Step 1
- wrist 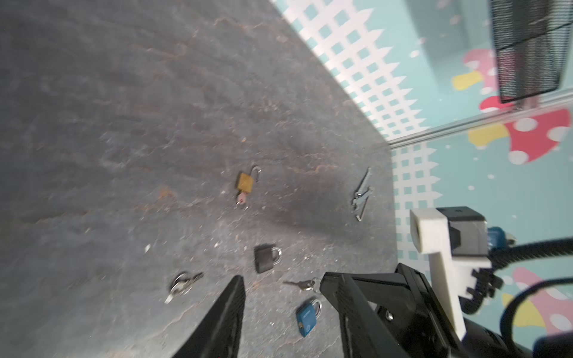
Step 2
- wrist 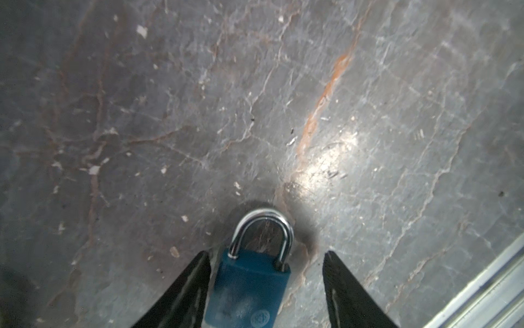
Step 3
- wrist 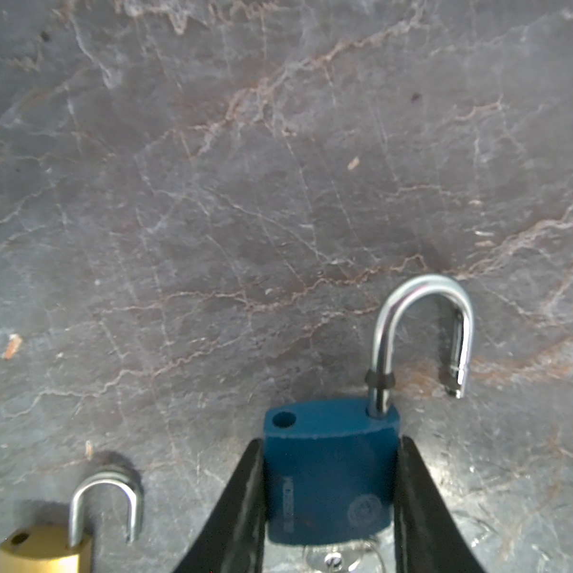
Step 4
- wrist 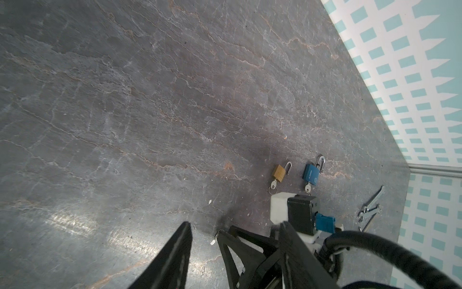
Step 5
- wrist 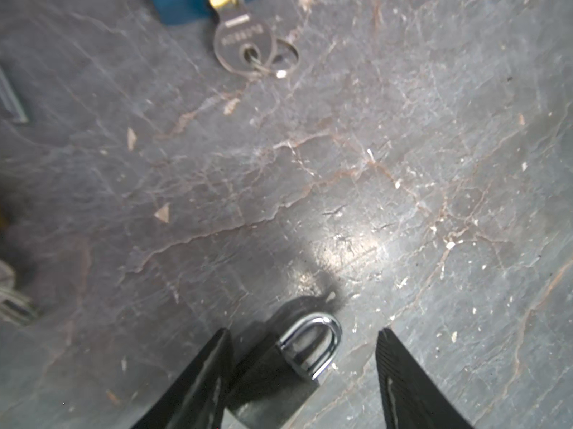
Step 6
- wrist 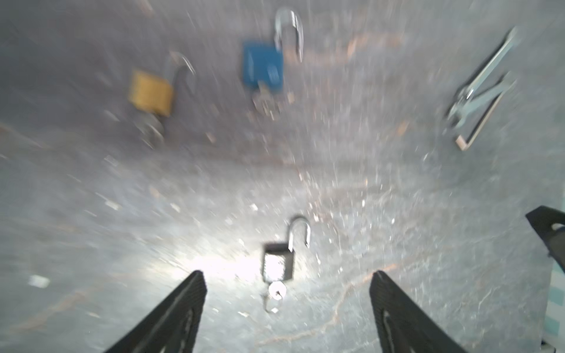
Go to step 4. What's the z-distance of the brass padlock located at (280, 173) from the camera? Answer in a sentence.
The camera is 311 mm from the brass padlock located at (280, 173).
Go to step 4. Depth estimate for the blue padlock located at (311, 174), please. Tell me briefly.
Around 352 mm.
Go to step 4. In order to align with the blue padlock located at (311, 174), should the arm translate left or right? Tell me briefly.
Should be right.
